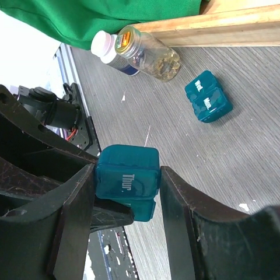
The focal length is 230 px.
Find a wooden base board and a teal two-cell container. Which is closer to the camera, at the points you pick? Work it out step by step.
Wooden base board: at (227, 26), depth ≈ 24.5 cm
Teal two-cell container: at (122, 169), depth ≈ 13.5 cm
Depths: 13.5 < 24.5
Closer to the camera: teal two-cell container
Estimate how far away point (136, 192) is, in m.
0.142
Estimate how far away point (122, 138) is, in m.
0.418
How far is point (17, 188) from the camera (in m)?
0.128
